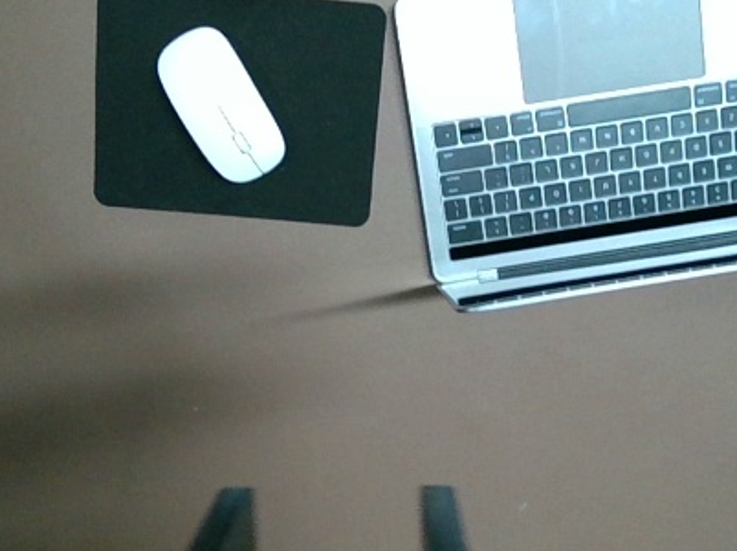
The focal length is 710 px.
Q: Is the width of the mouse at (215, 96) above 10 cm? Return JSON.
A: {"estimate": false}
Q: Let me know the length of the mouse at (215, 96). I need it in centimetres. Return JSON.
A: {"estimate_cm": 11.1}
Q: depth from camera for the laptop at (615, 121)
I need it in centimetres. Return JSON.
A: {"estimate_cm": 52.1}
